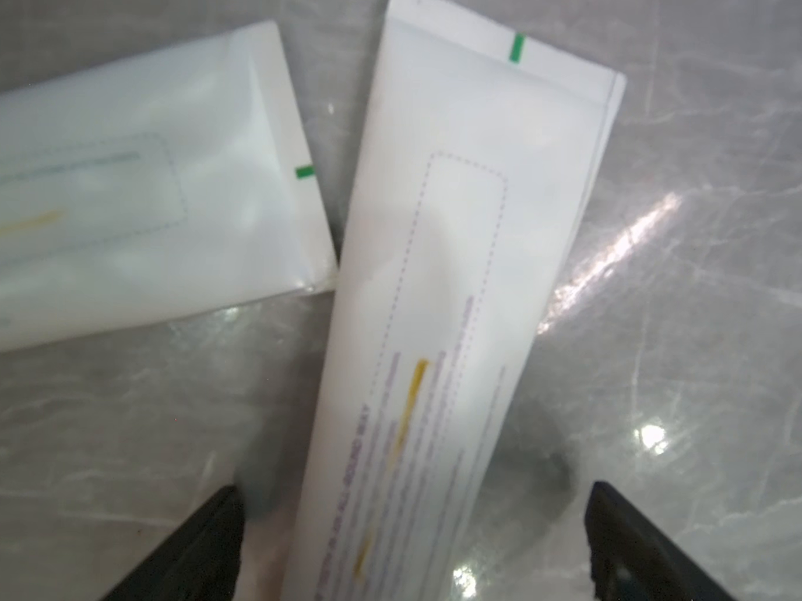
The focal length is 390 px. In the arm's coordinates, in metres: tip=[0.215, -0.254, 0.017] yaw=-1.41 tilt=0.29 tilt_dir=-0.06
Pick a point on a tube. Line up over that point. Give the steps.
Tube: at (490, 110)
Going straight down, the gripper lands at: (418, 494)
Gap right in the picture ~ 0.014 m
Gap up in the picture ~ 0.084 m
Picture right, in the arm's axes = (cos(yaw), sin(yaw)) = (cos(-1.41), sin(-1.41)) = (0.160, -0.987)
Picture up, in the arm's axes = (-sin(yaw), cos(yaw)) = (0.987, 0.160)
Move = gap right * picture right + gap up * picture up = 0.014 * (0.160, -0.987) + 0.084 * (0.987, 0.160) = (0.085, 0.000) m
Goal = tip + move = (0.215, -0.254) + (0.085, 0.000) = (0.300, -0.254) m
Distance to move = sqrt(0.085**2 + 0.000**2) = 0.085 m
Already lined up (within 0.02 m)? 0.085 >= 0.02, so no
